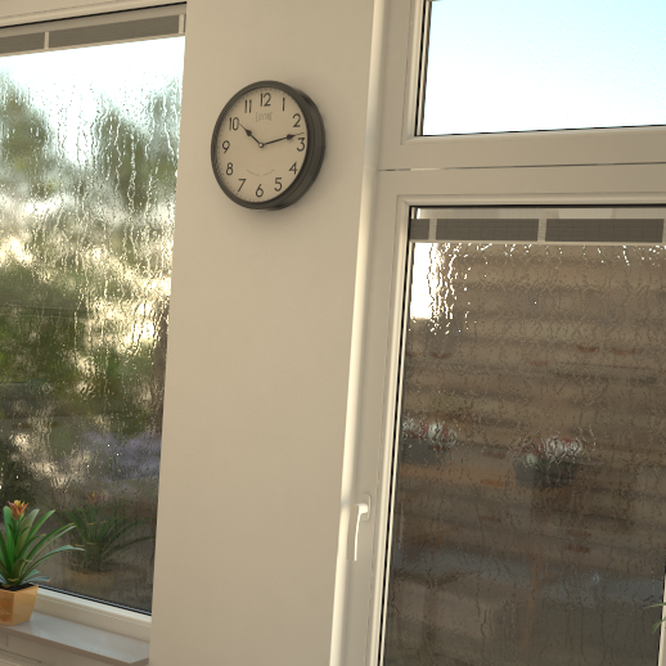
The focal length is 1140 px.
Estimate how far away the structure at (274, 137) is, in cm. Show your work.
Edges: (267, 81), (267, 209)
Real size ~ 37.3 cm
Apparent size = 209 - 81 = 128 px
Depth = focal length * real size / apparent size = 1140 * 37.3 / 128 = 332.2 cm
